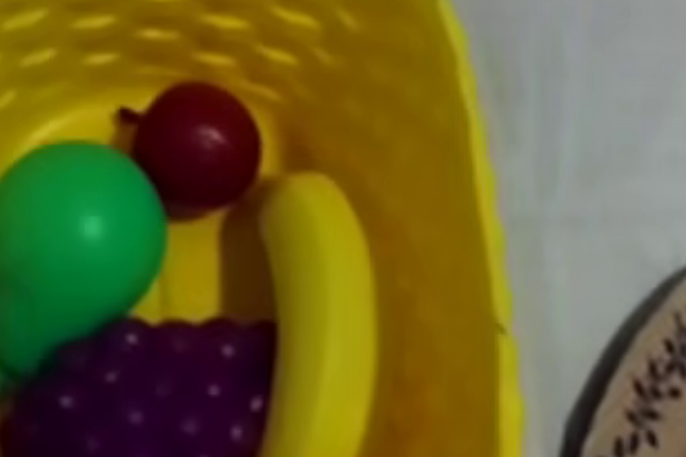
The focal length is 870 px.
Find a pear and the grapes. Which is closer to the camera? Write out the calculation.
Pear: at (63, 257), depth ≈ 29.1 cm
Grapes: at (148, 417), depth ≈ 26.3 cm
Comparison: 26.3 < 29.1
Answer: grapes
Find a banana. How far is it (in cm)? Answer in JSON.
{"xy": [312, 362], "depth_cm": 27.7}
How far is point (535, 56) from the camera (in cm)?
39.9
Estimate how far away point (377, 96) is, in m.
0.31
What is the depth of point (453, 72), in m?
0.27
